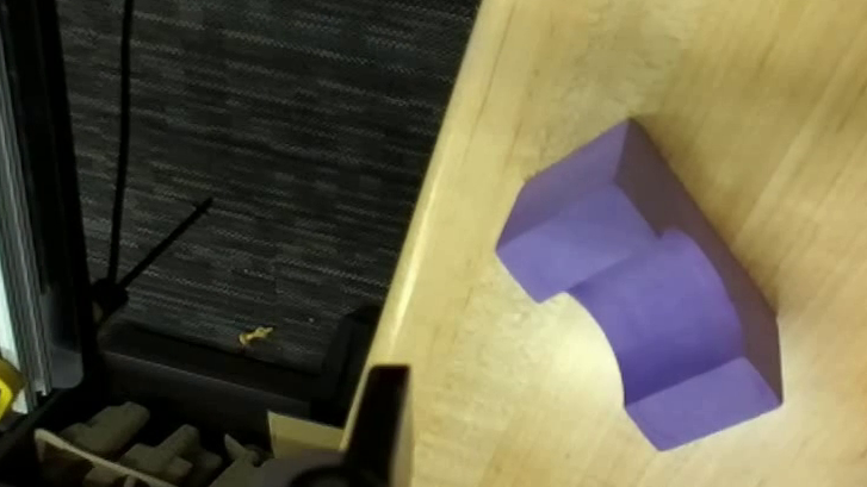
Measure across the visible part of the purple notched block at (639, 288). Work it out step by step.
Real span ≈ 8.2 cm
Edge pixels: (552, 167), (736, 423)
Span in the image = √((736 − 552)² + (423 − 167)²) = 315 px
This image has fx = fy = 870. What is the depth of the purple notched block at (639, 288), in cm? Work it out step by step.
Depth = focal length × real span ÷ span in the image = 870 × 8.2 ÷ 315 = 22.6 cm
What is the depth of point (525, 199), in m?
0.233
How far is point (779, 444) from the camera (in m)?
0.279
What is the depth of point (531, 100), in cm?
23.4
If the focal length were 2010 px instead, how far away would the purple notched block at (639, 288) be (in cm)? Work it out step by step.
Depth = focal length × real span ÷ span in the image = 2010 × 8.2 ÷ 315 = 52.3 cm
